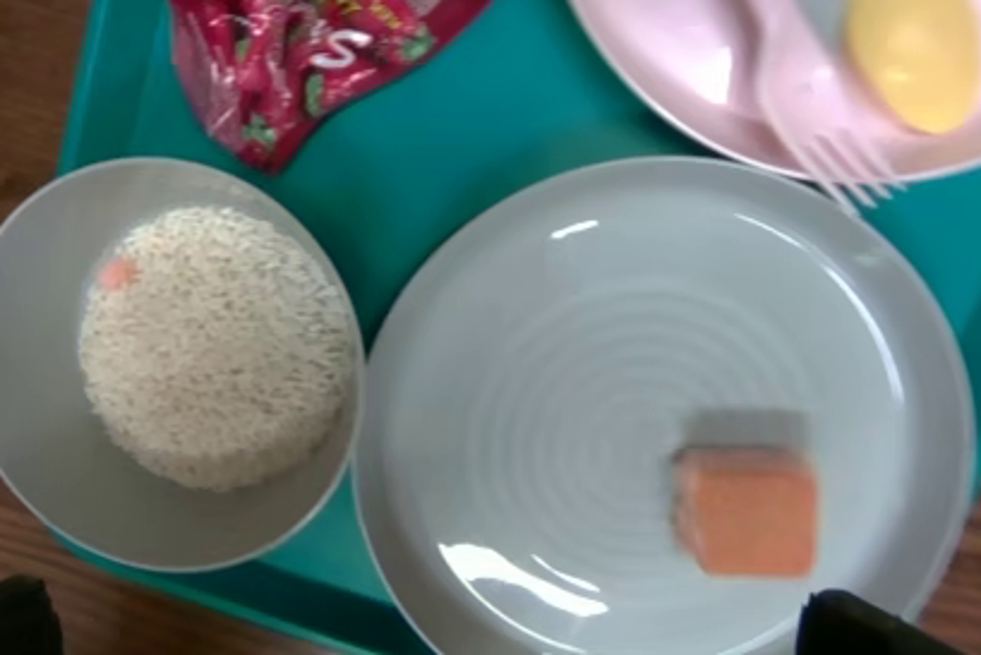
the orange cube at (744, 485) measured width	4.0 centimeters
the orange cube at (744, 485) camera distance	23.2 centimeters
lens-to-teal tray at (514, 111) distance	24.0 centimeters
